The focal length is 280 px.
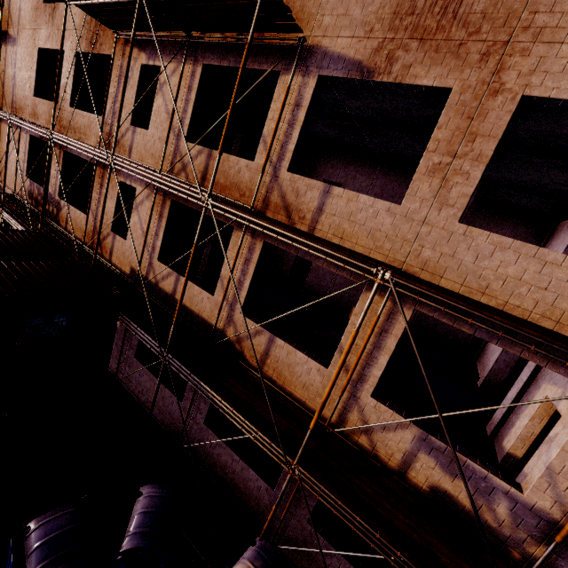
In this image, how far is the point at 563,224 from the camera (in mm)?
12617

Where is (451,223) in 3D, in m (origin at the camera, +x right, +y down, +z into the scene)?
(3.14, -1.14, 5.33)

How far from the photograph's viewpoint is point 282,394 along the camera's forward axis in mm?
7191

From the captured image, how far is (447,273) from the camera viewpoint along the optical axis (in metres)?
5.41

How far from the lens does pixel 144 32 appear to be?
9602mm

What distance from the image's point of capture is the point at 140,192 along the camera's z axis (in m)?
9.86

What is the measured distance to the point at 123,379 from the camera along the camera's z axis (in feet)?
37.3

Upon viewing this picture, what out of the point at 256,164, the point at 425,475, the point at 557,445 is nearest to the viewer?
the point at 557,445

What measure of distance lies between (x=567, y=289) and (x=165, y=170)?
10.5 meters

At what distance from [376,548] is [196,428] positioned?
253 inches

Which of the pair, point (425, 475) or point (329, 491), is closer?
point (329, 491)

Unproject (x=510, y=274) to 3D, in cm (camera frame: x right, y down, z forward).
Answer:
(393, -16, 492)

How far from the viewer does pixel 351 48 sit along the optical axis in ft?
20.0

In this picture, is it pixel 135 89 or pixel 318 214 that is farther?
pixel 135 89

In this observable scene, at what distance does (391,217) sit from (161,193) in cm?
758

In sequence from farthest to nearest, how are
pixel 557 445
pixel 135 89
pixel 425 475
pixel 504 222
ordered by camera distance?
1. pixel 504 222
2. pixel 135 89
3. pixel 425 475
4. pixel 557 445

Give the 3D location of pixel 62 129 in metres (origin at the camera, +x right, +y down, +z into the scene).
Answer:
(-10.05, -7.03, 12.89)

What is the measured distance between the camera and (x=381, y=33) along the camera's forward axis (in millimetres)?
5785

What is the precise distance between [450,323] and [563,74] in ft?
14.2

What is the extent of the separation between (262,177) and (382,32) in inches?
149

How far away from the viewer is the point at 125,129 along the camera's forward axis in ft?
34.2

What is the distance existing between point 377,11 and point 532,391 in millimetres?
9836

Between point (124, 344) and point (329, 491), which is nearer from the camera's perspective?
point (329, 491)
